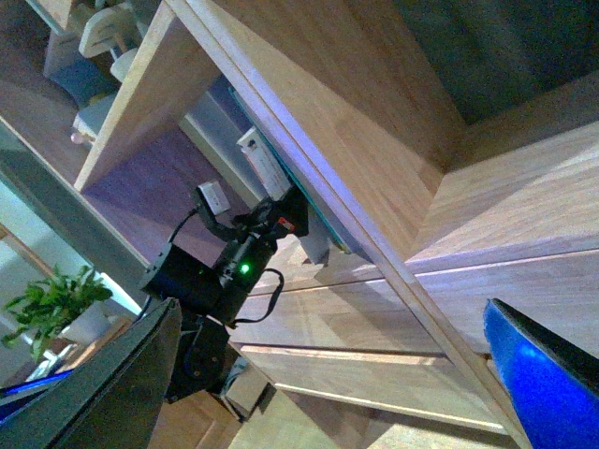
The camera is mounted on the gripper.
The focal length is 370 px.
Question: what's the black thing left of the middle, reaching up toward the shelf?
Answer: it's a black robot arm.

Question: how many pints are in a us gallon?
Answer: 8 pints

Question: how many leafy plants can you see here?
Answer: there is one leafy plant.

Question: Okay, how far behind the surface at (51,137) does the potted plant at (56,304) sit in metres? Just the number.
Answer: 0.729

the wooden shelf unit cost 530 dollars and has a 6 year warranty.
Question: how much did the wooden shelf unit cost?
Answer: the wooden shelf unit cost 530 dollars.

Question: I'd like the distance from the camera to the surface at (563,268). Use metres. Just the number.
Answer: 0.297

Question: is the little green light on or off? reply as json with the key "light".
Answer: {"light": "on"}

